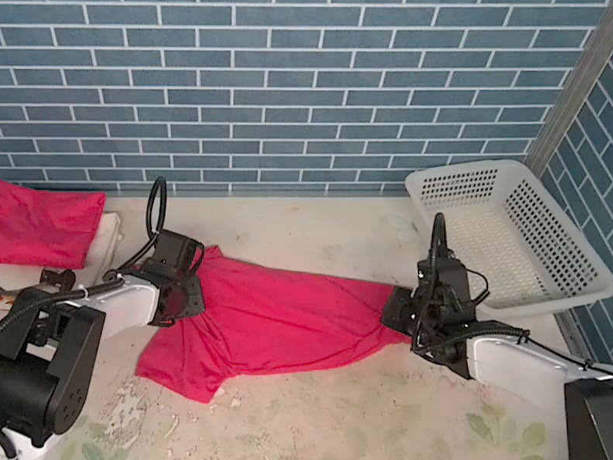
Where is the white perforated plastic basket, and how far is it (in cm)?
(520, 242), 114.9 cm
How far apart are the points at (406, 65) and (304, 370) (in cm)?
57.8
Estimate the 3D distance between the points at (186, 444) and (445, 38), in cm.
81.3
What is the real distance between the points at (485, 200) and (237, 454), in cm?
74.6
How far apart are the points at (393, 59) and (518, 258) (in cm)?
47.0
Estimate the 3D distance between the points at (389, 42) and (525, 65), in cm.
26.4
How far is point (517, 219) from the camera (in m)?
1.164
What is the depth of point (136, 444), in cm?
89.0
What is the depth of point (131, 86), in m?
1.059
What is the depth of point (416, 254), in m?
1.148
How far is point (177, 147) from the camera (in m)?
1.171
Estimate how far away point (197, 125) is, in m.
1.127
